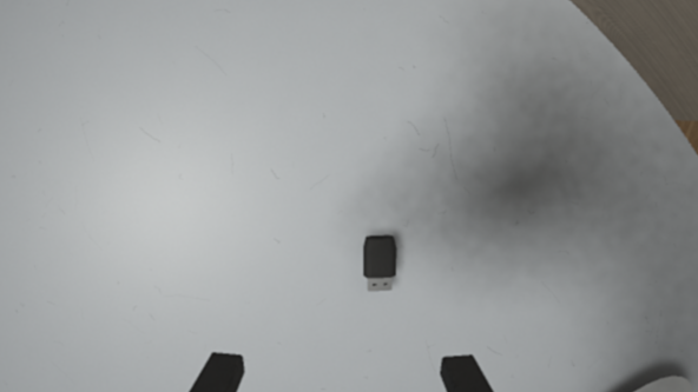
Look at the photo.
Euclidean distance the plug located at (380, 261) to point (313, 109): 9 centimetres
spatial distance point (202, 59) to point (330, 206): 11 centimetres
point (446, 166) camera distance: 22 centimetres
